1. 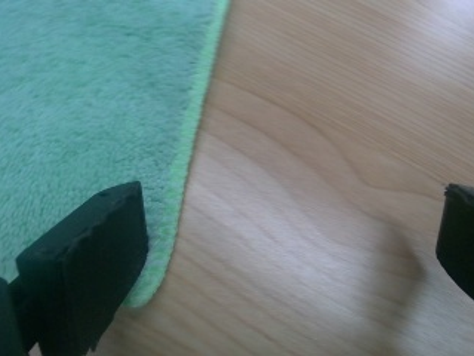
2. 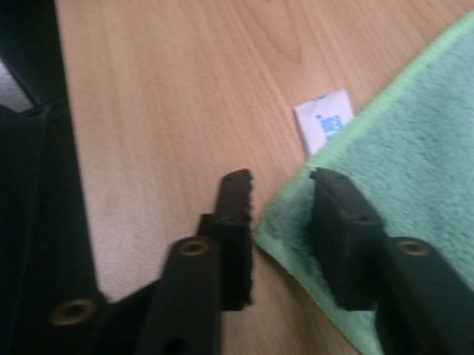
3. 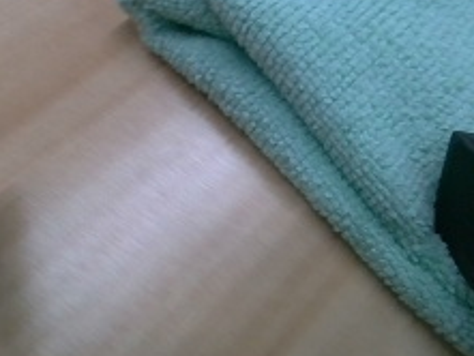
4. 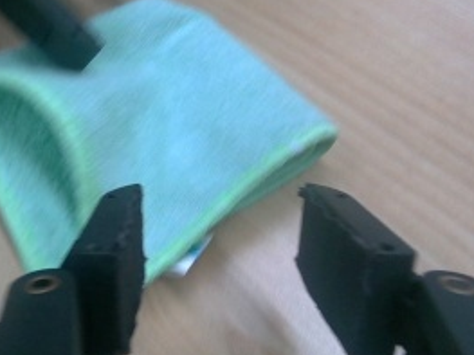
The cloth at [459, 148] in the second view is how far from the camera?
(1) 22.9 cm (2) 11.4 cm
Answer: (2) 11.4 cm
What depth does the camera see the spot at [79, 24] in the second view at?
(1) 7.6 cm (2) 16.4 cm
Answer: (2) 16.4 cm
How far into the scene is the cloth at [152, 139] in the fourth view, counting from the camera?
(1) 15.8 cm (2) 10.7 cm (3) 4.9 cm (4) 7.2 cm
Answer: (1) 15.8 cm
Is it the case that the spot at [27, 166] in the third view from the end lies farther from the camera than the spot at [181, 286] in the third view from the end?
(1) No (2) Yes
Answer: (2) Yes
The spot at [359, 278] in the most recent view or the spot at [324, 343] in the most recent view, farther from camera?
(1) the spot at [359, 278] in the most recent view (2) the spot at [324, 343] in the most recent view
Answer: (2) the spot at [324, 343] in the most recent view
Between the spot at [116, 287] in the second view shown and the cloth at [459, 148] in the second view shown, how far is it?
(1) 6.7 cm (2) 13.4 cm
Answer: (2) 13.4 cm
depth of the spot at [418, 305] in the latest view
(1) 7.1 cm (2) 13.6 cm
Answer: (1) 7.1 cm
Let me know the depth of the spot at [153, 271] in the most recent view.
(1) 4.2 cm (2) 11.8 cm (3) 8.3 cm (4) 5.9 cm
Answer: (2) 11.8 cm
